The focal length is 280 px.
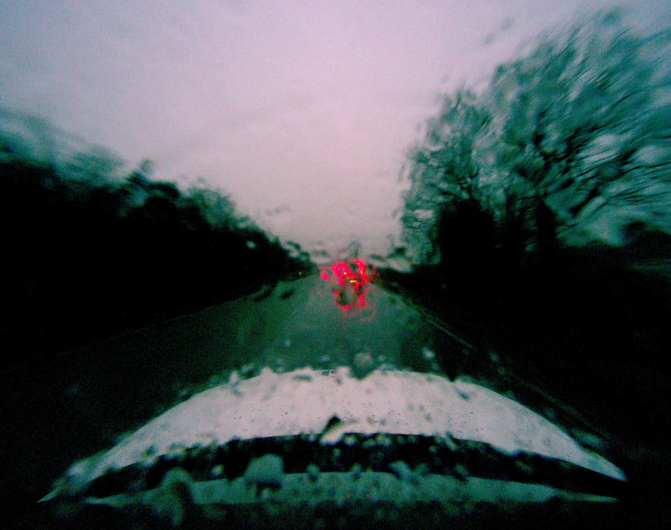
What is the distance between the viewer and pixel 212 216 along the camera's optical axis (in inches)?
889

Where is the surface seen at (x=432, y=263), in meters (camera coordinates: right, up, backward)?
(8.77, 0.16, -25.06)

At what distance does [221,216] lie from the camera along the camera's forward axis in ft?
79.1

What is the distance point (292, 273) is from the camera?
4064 centimetres

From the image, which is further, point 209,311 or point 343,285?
point 343,285

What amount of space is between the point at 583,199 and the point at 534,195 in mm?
2750

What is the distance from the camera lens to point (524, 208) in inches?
774

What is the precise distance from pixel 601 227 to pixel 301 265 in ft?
110

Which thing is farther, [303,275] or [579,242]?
[303,275]

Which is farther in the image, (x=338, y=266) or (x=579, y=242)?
(x=338, y=266)

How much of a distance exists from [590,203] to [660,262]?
27.9ft

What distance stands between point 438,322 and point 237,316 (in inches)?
240

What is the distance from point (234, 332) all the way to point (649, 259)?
14.4 metres

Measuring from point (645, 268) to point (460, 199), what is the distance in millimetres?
13539

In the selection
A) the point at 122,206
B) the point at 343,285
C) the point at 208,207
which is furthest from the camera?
the point at 208,207

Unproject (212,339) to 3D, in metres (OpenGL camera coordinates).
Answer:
(-2.68, -1.61, -6.06)

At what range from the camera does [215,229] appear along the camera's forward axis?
79.8 ft

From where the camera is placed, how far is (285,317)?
842 centimetres

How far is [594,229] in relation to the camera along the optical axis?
11675mm

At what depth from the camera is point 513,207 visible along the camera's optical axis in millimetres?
20621

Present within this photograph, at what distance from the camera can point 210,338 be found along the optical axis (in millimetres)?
6178

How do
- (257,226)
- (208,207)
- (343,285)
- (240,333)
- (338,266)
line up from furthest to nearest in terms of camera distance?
1. (338,266)
2. (257,226)
3. (208,207)
4. (343,285)
5. (240,333)

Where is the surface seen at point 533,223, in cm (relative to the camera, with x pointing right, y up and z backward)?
(1343, 280, -1861)
